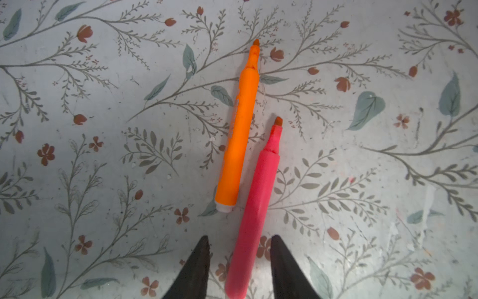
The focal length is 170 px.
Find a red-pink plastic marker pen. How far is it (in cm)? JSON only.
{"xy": [241, 266], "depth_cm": 11.3}
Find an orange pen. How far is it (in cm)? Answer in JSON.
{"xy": [238, 136], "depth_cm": 11.8}
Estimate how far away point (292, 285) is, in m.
0.062
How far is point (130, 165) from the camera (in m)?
0.137
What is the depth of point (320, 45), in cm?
13.4
